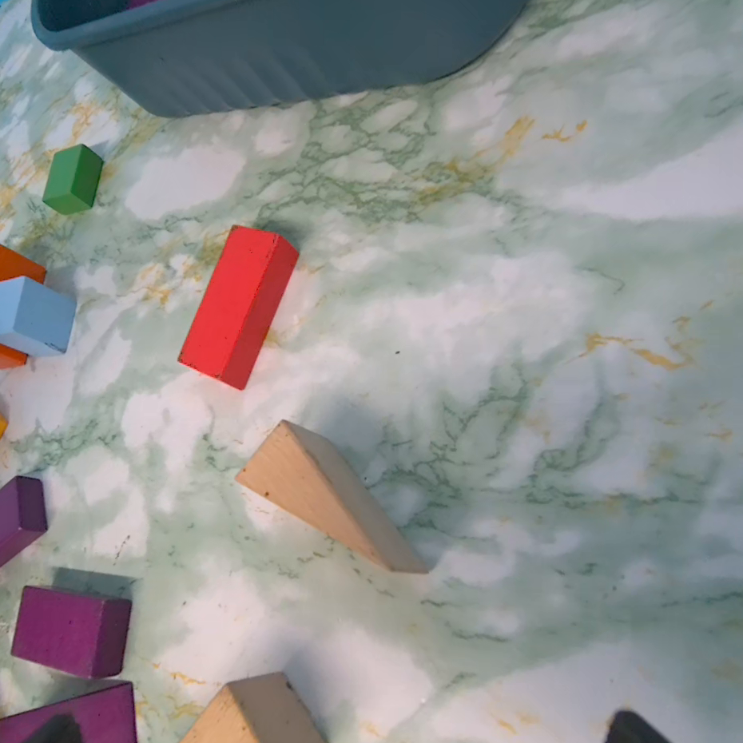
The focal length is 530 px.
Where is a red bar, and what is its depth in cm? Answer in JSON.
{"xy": [259, 260], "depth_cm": 21.5}
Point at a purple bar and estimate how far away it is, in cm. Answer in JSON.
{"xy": [72, 629], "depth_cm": 22.0}
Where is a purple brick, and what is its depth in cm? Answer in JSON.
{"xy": [3, 526], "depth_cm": 26.5}
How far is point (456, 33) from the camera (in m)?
0.184
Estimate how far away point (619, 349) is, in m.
0.157
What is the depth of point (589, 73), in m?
0.182
